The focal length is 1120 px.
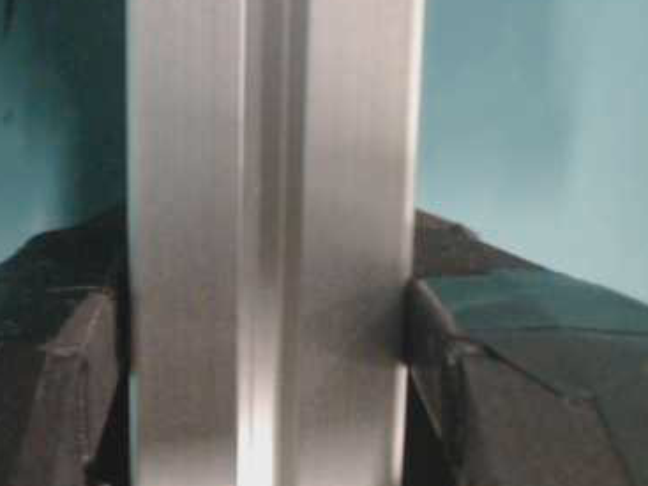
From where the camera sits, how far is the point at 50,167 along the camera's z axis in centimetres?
16.7

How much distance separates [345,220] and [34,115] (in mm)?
65

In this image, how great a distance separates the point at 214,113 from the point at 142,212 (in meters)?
0.013

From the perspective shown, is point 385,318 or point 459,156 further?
point 459,156

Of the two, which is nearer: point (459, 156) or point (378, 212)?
point (378, 212)

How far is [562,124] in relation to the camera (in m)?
0.178

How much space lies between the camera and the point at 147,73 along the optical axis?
11.5 centimetres

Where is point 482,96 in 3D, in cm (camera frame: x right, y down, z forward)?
(2.5, -2.3, 17.4)

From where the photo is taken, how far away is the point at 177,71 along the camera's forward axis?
0.379ft

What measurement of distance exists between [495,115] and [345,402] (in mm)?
67

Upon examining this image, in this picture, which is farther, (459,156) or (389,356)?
(459,156)

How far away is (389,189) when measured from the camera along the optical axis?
12.1 centimetres

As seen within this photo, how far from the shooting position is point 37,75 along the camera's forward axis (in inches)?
6.42

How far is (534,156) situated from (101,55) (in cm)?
6.9

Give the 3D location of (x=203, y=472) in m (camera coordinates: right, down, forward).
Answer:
(-0.013, 0.025, 0.127)

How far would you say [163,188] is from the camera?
0.118 metres

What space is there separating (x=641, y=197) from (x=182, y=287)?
3.58 inches

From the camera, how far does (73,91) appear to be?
164mm

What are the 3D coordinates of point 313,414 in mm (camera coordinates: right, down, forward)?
(-1, 19, 126)

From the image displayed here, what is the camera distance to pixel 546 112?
0.177 metres

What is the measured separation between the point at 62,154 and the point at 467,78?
0.063 m
